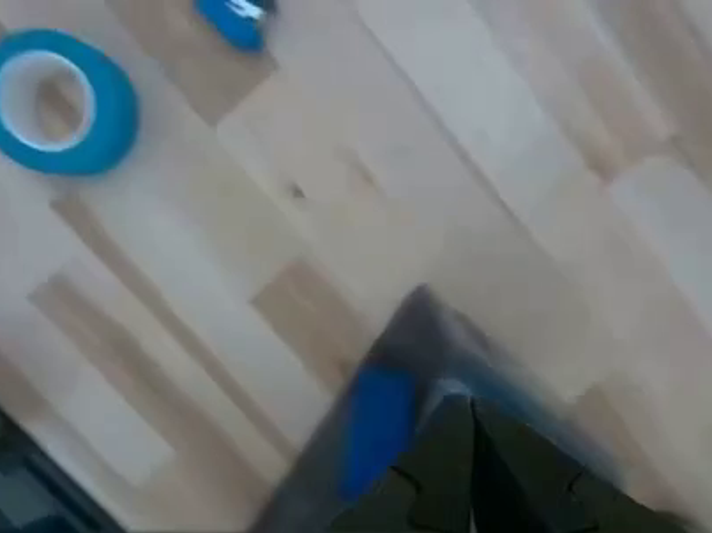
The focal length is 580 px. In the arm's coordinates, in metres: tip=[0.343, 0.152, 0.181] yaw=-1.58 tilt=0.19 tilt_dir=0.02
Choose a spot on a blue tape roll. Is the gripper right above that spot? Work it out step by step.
Blue tape roll: pixel (36, 53)
Where the gripper would land: (439, 291)
Offset right in the image ~ -0.179 m
Offset up in the image ~ 0.108 m
Image right, in the arm's axes = (cos(yaw), sin(yaw)) = (cos(-1.58), sin(-1.58)) = (-0.009, -1.000)
Image up, in the arm's axes = (-sin(yaw), cos(yaw)) = (1.000, -0.009)
Move = offset right * image right + offset up * image up = -0.179 * (-0.009, -1.000) + 0.108 * (1.000, -0.009) = (0.110, 0.178) m
Target = tip + move = (0.343, 0.152) + (0.110, 0.178) = (0.453, 0.330) m
Distance to move = sqrt(0.110**2 + 0.178**2) = 0.209 m
Lined up (within 0.02 m)? 0.209 >= 0.02, so no
